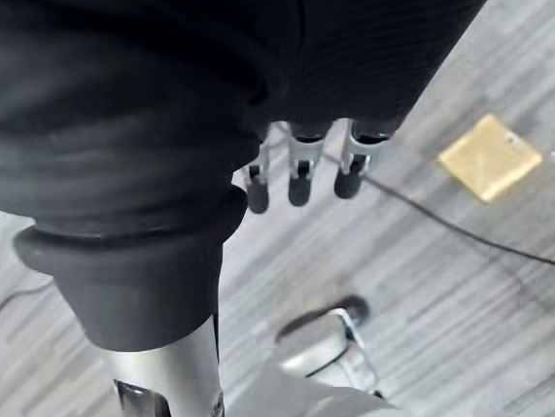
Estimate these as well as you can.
The difference in camera distance, the spot at pixel (301, 190) minus the spot at pixel (362, 86), is 105 mm.
The distance from the camera to the spot at pixel (321, 117) is 90 mm.
distance from the spot at pixel (362, 86) to the spot at pixel (174, 413) is roughly 97 mm
The distance of the spot at pixel (128, 264) from the spot at pixel (269, 218) is about 527 mm.
